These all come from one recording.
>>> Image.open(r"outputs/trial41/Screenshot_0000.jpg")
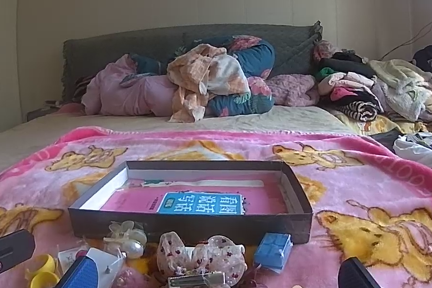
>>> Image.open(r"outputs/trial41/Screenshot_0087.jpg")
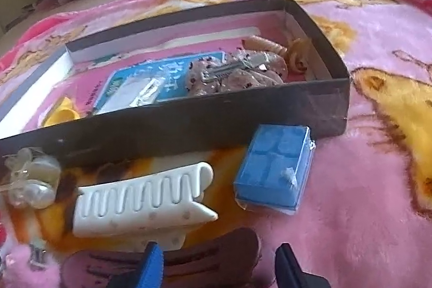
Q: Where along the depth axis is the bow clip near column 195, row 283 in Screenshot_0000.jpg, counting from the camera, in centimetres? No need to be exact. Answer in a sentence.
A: The bow clip near column 195, row 283 in Screenshot_0000.jpg appears at a camera distance of 23 cm.
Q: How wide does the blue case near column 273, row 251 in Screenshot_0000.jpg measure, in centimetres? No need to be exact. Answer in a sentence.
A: Side to side, the width of the blue case near column 273, row 251 in Screenshot_0000.jpg is about 3 cm.
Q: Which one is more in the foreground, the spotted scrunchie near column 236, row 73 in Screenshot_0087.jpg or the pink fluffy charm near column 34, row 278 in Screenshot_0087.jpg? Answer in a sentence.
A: From the camera's viewpoint, the closer of the spotted scrunchie near column 236, row 73 in Screenshot_0087.jpg and the pink fluffy charm near column 34, row 278 in Screenshot_0087.jpg is the pink fluffy charm.
